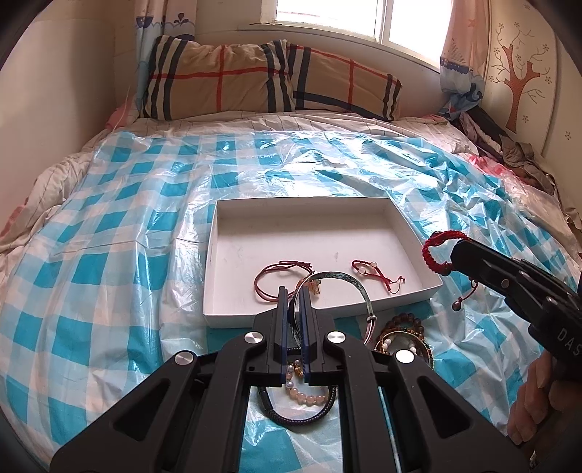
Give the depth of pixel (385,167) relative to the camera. 0.546 m
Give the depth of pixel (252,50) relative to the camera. 0.684 m
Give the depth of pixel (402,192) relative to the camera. 0.435 m
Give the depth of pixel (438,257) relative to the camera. 0.282 m
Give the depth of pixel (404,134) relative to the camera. 0.758 m
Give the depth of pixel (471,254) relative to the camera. 0.097 m
